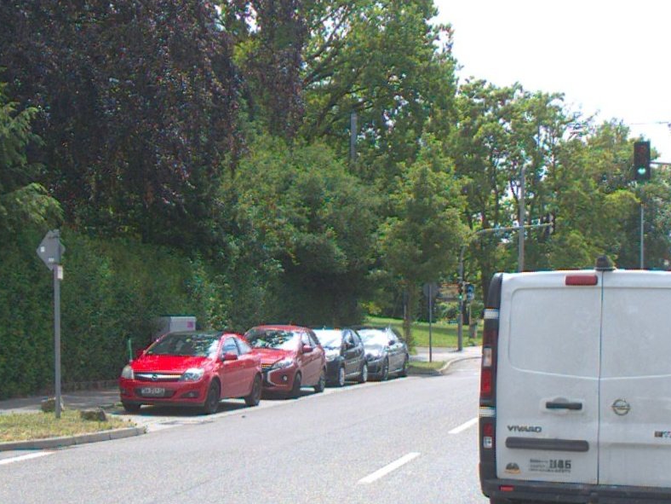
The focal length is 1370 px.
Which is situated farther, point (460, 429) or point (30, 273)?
point (30, 273)

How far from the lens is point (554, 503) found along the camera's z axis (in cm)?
1028

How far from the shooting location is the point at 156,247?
35.6m

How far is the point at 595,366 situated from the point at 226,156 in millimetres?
29104

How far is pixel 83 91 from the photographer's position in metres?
28.0

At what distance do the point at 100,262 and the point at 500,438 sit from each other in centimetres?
2138

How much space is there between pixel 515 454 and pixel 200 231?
28878mm

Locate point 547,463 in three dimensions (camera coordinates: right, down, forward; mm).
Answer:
(1546, 1468, 10013)

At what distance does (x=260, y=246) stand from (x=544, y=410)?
29.7m

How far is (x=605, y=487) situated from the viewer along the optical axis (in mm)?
9789

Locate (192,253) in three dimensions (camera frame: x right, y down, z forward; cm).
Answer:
(-400, 5, 3813)

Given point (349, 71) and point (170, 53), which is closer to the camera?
point (170, 53)

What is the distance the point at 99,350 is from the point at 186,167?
599 cm

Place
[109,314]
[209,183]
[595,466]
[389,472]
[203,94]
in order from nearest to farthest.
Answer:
[595,466], [389,472], [109,314], [203,94], [209,183]

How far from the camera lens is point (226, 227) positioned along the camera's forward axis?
39264mm

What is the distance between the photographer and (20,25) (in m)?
27.0

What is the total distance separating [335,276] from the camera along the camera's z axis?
156 ft

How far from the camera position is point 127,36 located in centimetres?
3011

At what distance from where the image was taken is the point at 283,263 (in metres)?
46.0

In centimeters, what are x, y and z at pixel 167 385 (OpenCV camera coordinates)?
(-295, 222, 2400)

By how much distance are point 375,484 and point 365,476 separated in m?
0.70

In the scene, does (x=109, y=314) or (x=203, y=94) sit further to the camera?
(x=203, y=94)

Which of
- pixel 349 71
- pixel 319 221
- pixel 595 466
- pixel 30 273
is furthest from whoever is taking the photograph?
pixel 349 71
